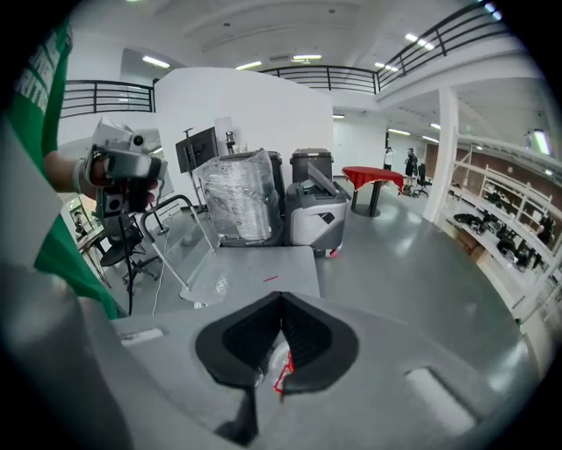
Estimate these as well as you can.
How far does the spot at (234, 148) lie from the point of view of this shot? Tell me briefly.

It's roughly 115.7 centimetres from the lens.

How much further away from here is the spot at (348, 145) than the spot at (211, 196)? Tell me briefly.

It's 297.4 centimetres deeper.

At what distance from the camera does the spot at (170, 235) appear? Tell me briefly.

Close to 206.7 centimetres.

How far from the camera would you say the spot at (196, 178) is? Tell me briefly.

Around 248.1 centimetres.

How far do you reckon the spot at (170, 235) is from the spot at (190, 242)? Tell me briefly.

I get 168.0 centimetres.

Range to the spot at (190, 242)? Tell me briefly.

Approximately 100.6 centimetres.

From where this photo was taken, how far away is the spot at (343, 196)? Tell me briefly.

Roughly 103.4 centimetres from the viewpoint.

If you measured straight from the spot at (211, 196) to the spot at (343, 196) with a ruler, what would you get? Tell me briefly.

Approximately 119.0 centimetres.

